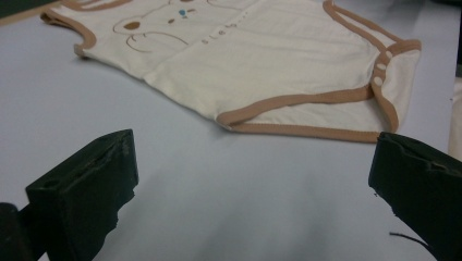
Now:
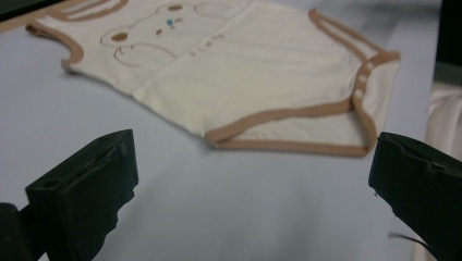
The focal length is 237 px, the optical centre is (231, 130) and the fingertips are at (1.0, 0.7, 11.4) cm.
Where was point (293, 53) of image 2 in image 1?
[308, 42]
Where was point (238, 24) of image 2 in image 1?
[250, 14]
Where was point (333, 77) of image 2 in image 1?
[351, 65]
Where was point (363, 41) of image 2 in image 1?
[380, 31]
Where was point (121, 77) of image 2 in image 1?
[132, 62]
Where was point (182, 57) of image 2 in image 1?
[194, 44]
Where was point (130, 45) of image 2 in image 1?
[142, 33]
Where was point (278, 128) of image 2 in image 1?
[293, 113]
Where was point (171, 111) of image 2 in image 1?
[183, 95]
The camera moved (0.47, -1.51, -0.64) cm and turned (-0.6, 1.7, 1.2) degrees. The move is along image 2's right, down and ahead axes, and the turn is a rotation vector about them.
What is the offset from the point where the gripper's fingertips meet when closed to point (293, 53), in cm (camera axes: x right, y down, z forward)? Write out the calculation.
Same point in image 1: (308, 42)
Lens distortion: small
With the camera's turn undone = (308, 42) rotated by (0.6, -1.7, -1.2) degrees = (299, 38)
Disparity in y = 38 - 53 = -15 px
Pixels from centre = 38 - 130 = -92 px
Depth = (focal length * move down - pixels from centre * move ahead) / disparity = (237 * (-1.51) - (-92) * (-0.64)) / (-15) = (-357.87 - 58.88) / (-15) = -416.75 / (-15) = 27.8 cm
Right of the camera = (x - centre x) * depth / focal length = (293 - 231) * 27.8 / 237 = 7.3 cm
Down from the camera = (y - centre y) * depth / focal length = (53 - 130) * 27.8 / 237 = -9.0 cm
From the fingertips = (right, down, depth) - fingertips = (7.3, -9.0, 27.8) - (1.0, 0.7, 11.4) = (6.3, -9.7, 16.4) cm
If I closed now, would that point be between the fingertips? no
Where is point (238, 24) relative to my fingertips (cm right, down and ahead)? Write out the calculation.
Same point in image 1: (250, 14)
Lens distortion: small
With the camera's turn undone = (250, 14) rotated by (0.6, -1.7, -1.2) degrees = (241, 11)
Disparity in y = 11 - 24 = -13 px
Pixels from centre = 11 - 130 = -119 px
Depth = (focal length * move down - pixels from centre * move ahead) / disparity = (237 * (-1.51) - (-119) * (-0.64)) / (-13) = (-357.87 - 76.16) / (-13) = -434.03 / (-13) = 33.4 cm
Right of the camera ≈ 1.0 cm
Down from the camera ≈ -15.1 cm
From the fingertips = (right, down, depth) - fingertips = (1.0, -15.1, 33.4) - (1.0, 0.7, 11.4) = (0.0, -15.8, 22.0) cm
If I closed now, would that point be between the fingertips? no
